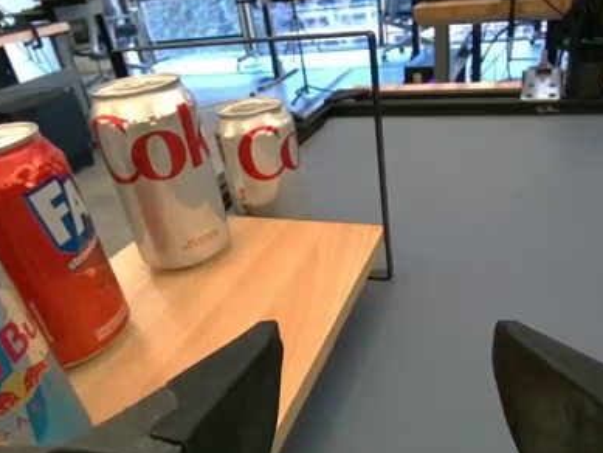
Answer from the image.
is the white-and-red can at <144, 112> over 5 inches wide
Yes or no? Answer: no
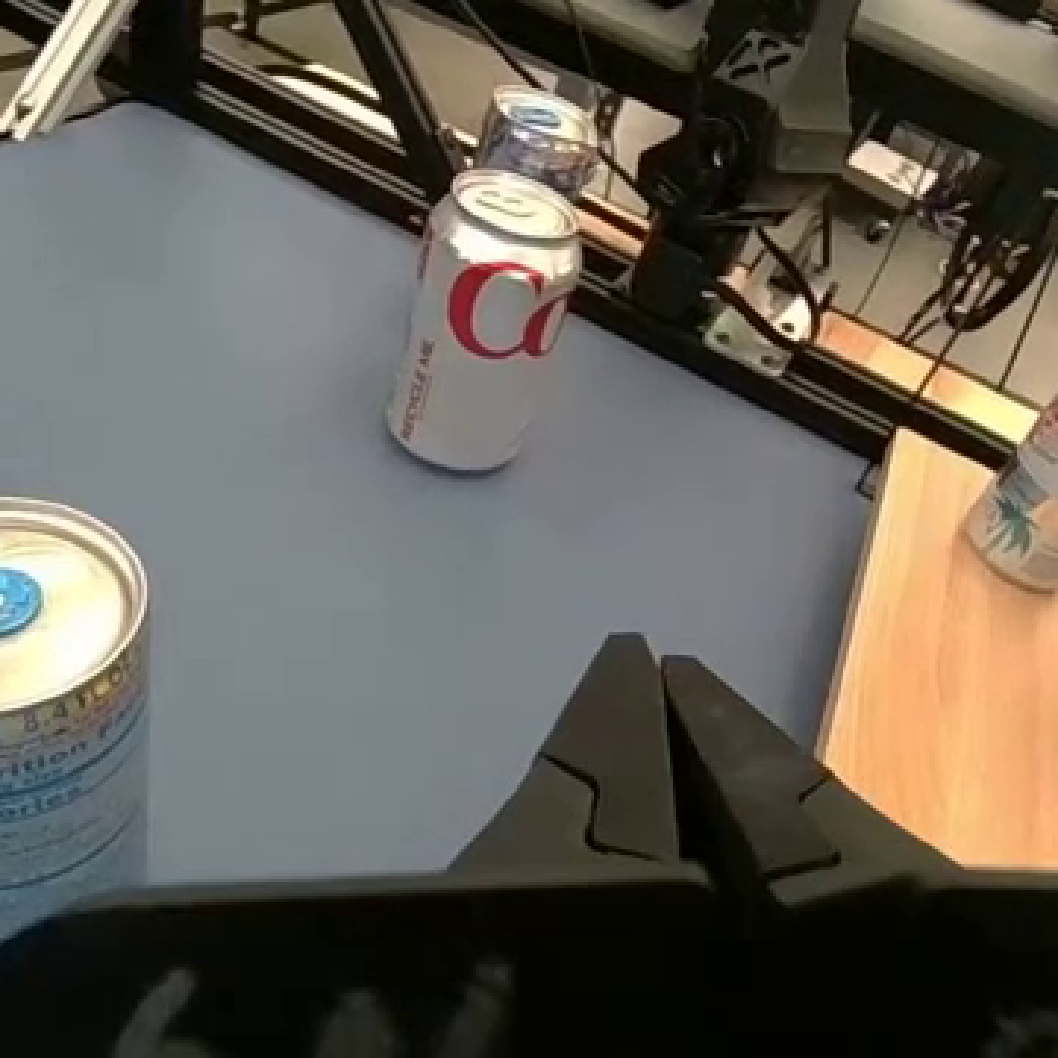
is the drink can at <501, 221> over 1.1 inches wide
Yes or no? Answer: yes
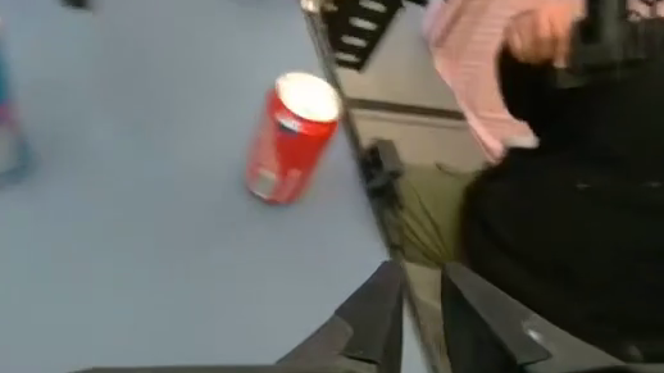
is the can at <304, 104> over 1.5 inches wide
Yes or no? Answer: yes
